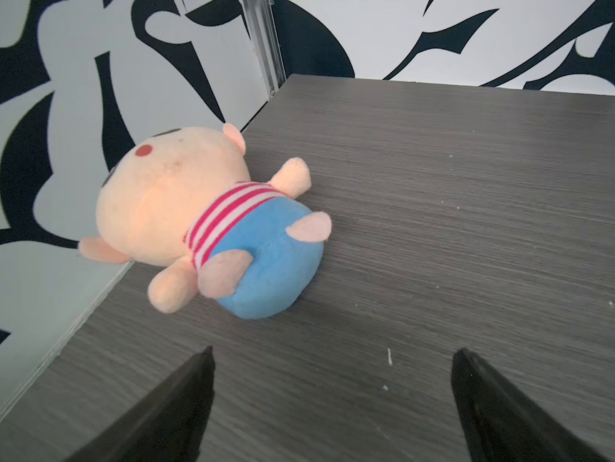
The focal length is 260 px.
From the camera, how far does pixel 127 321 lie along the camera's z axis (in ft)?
0.748

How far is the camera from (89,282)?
0.967 ft

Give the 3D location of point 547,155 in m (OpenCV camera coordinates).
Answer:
(0.267, -0.078, 0.262)

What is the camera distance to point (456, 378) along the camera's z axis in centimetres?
9.1

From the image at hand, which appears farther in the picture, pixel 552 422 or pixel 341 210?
pixel 341 210

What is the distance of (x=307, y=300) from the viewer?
20.6cm

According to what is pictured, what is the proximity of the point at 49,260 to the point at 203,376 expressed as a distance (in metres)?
0.265

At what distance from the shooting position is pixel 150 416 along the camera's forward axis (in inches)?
2.76

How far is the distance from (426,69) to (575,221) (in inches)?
11.83

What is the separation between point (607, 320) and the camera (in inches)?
6.34

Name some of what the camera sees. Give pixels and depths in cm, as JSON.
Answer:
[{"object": "pink plush pig", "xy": [193, 208], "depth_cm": 17.6}]

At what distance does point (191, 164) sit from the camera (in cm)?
18.1

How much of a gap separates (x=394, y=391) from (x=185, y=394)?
13.0 centimetres

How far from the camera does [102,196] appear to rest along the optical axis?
0.615ft

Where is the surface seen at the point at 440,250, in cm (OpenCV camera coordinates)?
(11.5, 1.5, 21.3)

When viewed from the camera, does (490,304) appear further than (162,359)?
No

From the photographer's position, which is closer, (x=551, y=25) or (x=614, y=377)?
(x=614, y=377)

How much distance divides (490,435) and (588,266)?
0.200 meters
